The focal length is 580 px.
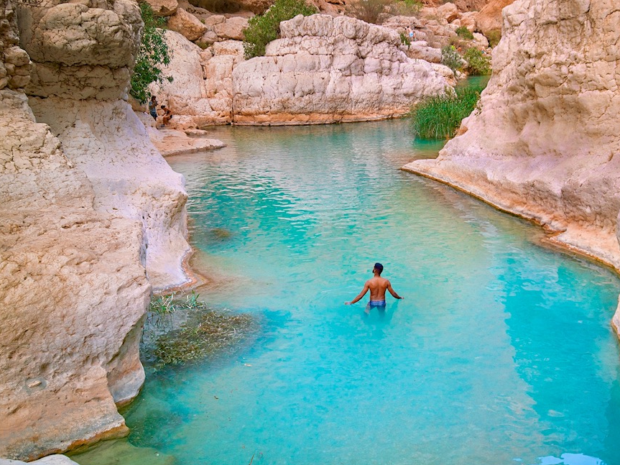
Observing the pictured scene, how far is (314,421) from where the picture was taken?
5.43 metres

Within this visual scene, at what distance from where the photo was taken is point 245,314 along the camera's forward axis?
7.64m

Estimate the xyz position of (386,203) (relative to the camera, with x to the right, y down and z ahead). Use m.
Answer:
(1.73, -0.64, 12.79)

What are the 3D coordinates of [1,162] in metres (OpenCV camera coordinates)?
(-3.14, -0.72, 6.19)

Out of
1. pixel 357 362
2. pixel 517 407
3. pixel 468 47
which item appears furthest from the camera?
pixel 468 47

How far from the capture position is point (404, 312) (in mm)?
7493

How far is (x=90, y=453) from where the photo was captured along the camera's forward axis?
4.93m

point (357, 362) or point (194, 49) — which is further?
point (194, 49)

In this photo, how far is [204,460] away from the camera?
196 inches

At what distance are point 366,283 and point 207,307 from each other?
2161 mm

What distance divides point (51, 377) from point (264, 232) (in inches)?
254

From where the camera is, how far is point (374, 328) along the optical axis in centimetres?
715

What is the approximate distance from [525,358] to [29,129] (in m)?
6.01

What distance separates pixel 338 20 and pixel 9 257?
25.7 metres

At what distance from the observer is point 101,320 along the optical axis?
205 inches

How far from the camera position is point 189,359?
650 cm

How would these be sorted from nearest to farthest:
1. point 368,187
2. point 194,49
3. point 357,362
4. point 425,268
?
point 357,362
point 425,268
point 368,187
point 194,49

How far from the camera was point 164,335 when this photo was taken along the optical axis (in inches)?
277

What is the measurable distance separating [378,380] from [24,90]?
19.0ft

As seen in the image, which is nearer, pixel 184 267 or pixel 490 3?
pixel 184 267

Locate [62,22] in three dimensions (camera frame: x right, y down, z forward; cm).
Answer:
(-313, -268, 763)

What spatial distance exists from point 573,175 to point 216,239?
6.60 meters

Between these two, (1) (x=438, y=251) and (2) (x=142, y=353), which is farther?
(1) (x=438, y=251)
